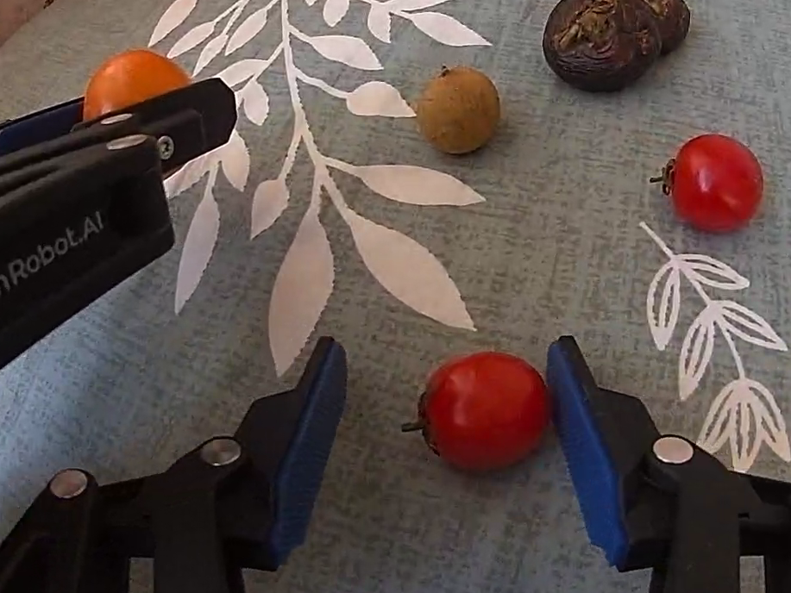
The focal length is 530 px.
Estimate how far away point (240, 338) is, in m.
0.139
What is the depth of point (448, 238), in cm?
15.4
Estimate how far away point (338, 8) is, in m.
0.240
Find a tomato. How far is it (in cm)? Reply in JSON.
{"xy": [483, 406], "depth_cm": 10.2}
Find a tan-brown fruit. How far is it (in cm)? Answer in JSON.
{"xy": [459, 106], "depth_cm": 15.8}
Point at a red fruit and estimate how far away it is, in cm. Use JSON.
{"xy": [713, 180], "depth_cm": 13.1}
